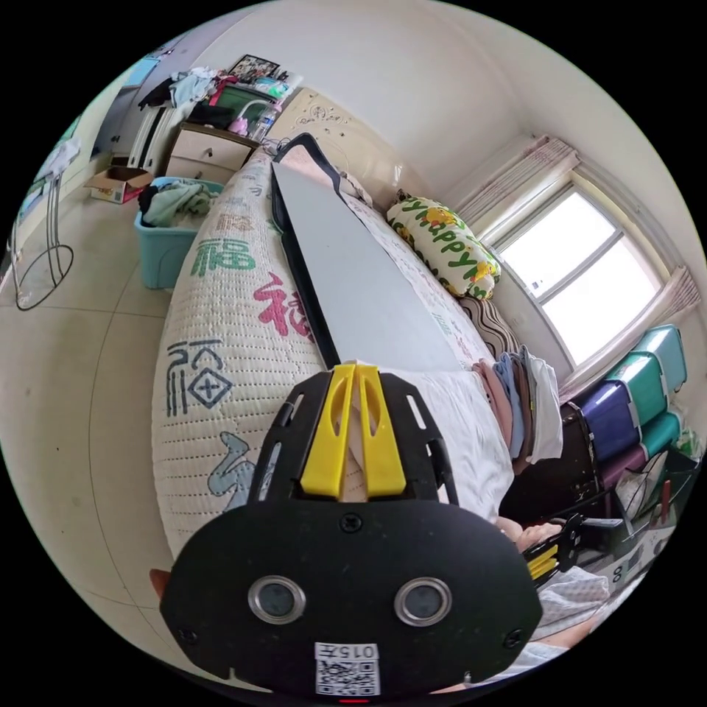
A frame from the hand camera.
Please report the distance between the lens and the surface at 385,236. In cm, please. 110.8 cm.
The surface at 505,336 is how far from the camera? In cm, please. 135.0 cm.
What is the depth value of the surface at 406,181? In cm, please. 166.1 cm.
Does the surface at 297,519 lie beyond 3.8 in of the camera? No.
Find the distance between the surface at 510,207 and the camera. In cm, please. 135.5 cm.
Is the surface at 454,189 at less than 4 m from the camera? Yes.
